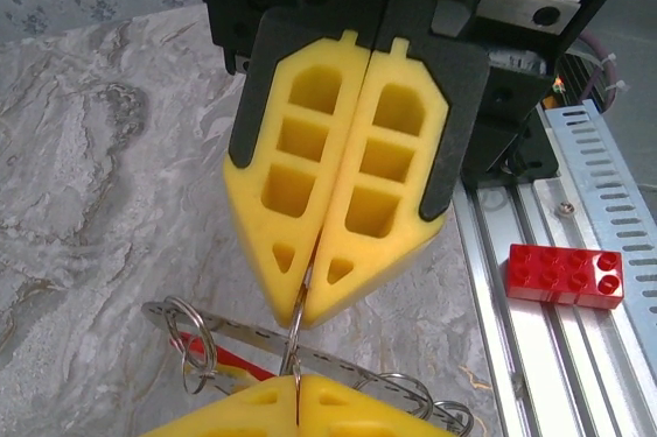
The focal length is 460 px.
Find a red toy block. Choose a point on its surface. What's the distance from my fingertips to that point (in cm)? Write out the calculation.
Where the fingertips would meet: at (295, 404), depth ≈ 9.3 cm
Red toy block: at (564, 275), depth ≈ 28.9 cm
Forward = object depth − fingertip depth = 28.9 − 9.3 = 19.6 cm
Right of the fingertips ≈ 17.4 cm
Down from the fingertips ≈ -0.8 cm
Straight-line distance = √(forward² + right² + down²) = √(19.6² + 17.4² + (-0.8)²) = 26.2 cm
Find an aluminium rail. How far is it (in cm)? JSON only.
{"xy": [546, 349], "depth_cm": 28.7}
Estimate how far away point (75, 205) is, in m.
0.435
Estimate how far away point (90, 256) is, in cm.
39.9
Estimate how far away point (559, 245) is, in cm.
32.0
